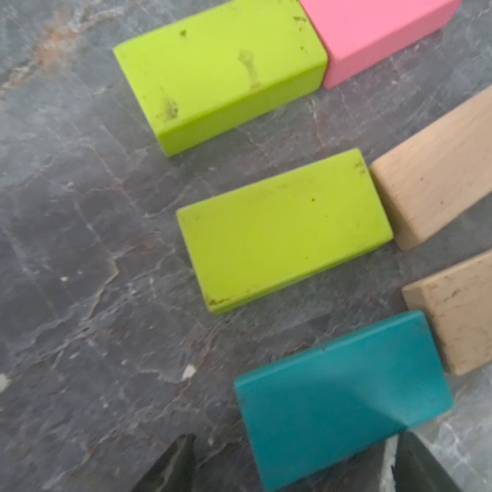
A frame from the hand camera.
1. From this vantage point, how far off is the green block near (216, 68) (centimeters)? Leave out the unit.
9.8
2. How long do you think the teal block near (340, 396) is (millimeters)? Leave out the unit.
61
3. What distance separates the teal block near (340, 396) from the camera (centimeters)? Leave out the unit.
9.3
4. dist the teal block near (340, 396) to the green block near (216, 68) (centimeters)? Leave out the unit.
10.0
